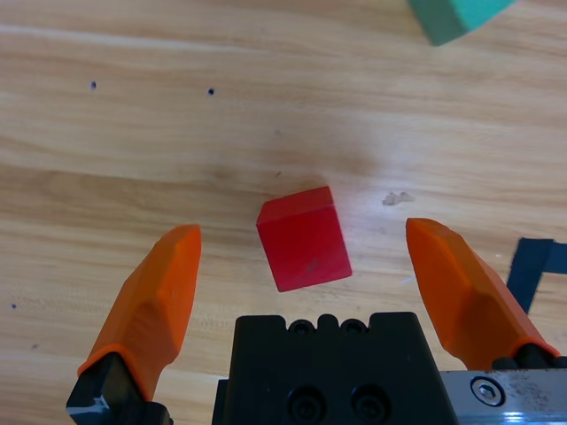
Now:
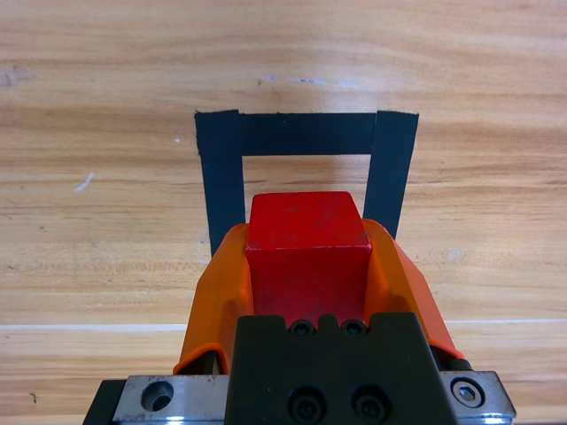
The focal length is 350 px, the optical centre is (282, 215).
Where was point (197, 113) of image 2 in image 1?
[522, 238]
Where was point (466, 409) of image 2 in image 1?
on the gripper
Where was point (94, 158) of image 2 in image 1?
hidden
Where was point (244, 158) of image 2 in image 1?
[544, 273]
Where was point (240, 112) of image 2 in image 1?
[554, 241]
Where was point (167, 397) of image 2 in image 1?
on the gripper
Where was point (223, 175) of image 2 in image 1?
[522, 284]
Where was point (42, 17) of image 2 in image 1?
[441, 165]
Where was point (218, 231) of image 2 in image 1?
hidden
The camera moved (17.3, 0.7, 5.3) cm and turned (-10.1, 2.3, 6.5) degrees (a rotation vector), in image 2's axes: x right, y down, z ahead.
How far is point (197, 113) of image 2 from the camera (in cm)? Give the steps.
In image 1: (522, 238)
Lens distortion: small
Corrected for the turn = (522, 238) rotated by (10.1, -2.3, -6.5) degrees = (502, 150)
Shift in x = 502 − 197 = 305 px
Pixels from centre = 502 − 282 = 220 px
Depth = (focal length × move right − pixels from centre × move ahead) / shift = (350 × 17.3 − 220 × 5.3) / 305 = (6055 − 1166) / 305 = 4889 / 305 = 16.0 cm
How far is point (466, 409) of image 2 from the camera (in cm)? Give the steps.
In image 1: it moves with the camera, so can't triangulate
Depth ≈ 6.9 cm
